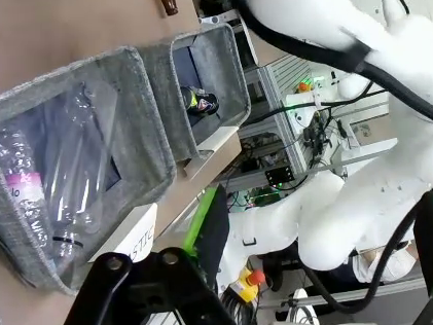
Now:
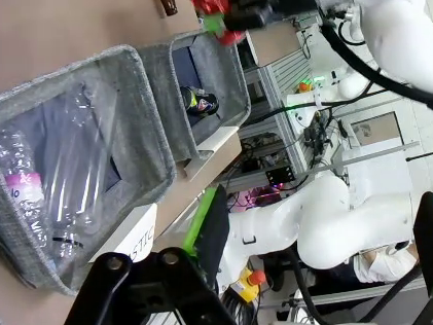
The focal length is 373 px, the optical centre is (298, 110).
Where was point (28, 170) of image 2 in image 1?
[28, 169]
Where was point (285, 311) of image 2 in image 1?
[284, 311]
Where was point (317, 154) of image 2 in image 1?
[316, 154]
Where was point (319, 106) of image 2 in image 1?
[318, 106]
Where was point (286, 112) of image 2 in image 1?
[285, 112]
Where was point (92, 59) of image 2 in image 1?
[92, 58]
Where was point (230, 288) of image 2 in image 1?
[230, 288]
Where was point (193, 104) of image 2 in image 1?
[194, 104]
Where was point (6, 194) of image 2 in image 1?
[7, 194]
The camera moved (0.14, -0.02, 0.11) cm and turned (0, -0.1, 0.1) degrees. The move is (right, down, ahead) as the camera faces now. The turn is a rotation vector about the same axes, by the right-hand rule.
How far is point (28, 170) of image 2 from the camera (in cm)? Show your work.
Match in image 1: (28, 169)
Lens distortion: too large to triangulate
Depth by eye ≈ 33.8 cm
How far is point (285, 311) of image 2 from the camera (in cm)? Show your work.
Match in image 1: (284, 311)
Lens distortion: too large to triangulate
Depth by eye ≈ 110.8 cm
